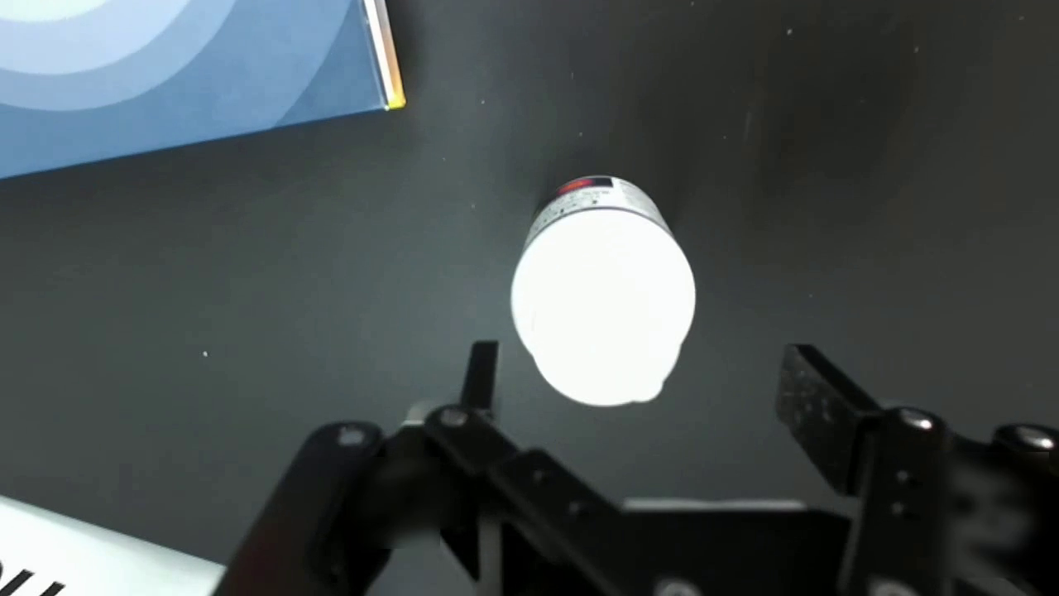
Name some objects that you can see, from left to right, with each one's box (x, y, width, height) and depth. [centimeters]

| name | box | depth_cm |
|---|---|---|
| blue box | [0, 0, 405, 178] | 19.7 |
| white bottle | [511, 176, 184, 230] | 16.4 |

